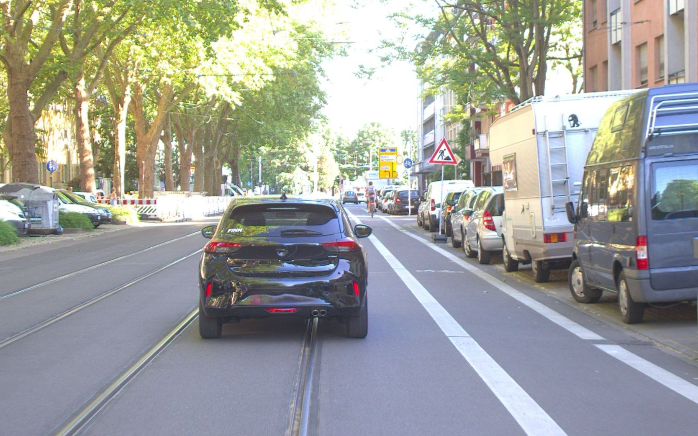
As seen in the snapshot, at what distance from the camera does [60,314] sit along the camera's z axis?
17554 mm

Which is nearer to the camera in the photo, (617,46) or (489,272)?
(489,272)

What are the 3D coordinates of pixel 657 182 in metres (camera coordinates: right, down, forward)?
(3.43, -0.39, 15.96)

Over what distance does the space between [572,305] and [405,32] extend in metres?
45.3

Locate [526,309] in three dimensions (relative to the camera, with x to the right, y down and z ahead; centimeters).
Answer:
(231, 118, 1867)

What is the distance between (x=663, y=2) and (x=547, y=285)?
2547 cm

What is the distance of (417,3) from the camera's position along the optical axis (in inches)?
2503

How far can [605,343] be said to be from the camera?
14.8 m

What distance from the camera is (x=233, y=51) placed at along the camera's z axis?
236 ft

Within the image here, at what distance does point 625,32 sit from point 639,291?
36226 millimetres

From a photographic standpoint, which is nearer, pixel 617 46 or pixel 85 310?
pixel 85 310

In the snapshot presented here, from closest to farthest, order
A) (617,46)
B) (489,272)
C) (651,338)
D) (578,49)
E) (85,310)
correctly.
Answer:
(651,338), (85,310), (489,272), (617,46), (578,49)

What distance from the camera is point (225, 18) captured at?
59156 millimetres

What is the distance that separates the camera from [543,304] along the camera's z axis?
63.9ft

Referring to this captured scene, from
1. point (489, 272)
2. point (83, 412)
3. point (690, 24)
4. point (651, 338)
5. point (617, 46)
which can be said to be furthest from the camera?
point (617, 46)

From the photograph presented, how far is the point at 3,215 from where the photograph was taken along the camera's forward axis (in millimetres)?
39648

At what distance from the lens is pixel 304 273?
1355 centimetres

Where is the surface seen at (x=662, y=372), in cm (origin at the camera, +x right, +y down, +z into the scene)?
(270, 132, 1236)

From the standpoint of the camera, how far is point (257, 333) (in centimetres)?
1356

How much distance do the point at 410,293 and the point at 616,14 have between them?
36227 mm

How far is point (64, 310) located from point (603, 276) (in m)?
7.05

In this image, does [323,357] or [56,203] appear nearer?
[323,357]

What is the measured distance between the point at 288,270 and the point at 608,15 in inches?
1800
